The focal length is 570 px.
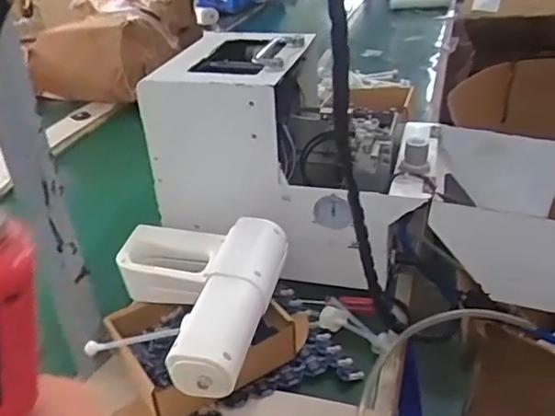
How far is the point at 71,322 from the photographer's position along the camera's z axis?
0.612 meters

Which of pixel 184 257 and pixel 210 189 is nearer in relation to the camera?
pixel 184 257

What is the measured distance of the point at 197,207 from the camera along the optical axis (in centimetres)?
75.4

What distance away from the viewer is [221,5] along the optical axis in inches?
92.17

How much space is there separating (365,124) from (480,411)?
18.15 inches

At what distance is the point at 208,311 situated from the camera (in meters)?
0.560

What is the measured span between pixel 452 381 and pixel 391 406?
86.7 centimetres

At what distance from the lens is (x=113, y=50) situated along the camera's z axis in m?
1.320

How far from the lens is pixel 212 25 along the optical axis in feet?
7.204

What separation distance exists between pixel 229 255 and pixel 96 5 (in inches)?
44.48

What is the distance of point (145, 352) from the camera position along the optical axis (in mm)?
629

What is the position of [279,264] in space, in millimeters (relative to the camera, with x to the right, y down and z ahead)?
(3, 66, 669)

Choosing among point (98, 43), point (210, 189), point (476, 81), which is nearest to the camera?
point (210, 189)

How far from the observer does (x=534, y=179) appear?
836 mm

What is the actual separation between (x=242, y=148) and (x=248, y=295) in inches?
7.68

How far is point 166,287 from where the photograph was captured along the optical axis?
0.631 metres

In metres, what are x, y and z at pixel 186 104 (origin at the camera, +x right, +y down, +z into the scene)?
(-0.108, -0.122, 0.676)

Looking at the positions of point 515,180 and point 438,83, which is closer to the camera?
point 515,180

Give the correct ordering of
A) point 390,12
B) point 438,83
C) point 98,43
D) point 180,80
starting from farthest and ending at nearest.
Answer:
point 390,12 > point 438,83 > point 98,43 > point 180,80

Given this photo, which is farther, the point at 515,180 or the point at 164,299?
the point at 515,180

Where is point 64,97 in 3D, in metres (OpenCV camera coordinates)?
(-0.534, -0.278, 1.439)

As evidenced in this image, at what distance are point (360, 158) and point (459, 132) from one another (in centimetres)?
22.6

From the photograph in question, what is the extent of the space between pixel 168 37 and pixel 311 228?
0.965 m
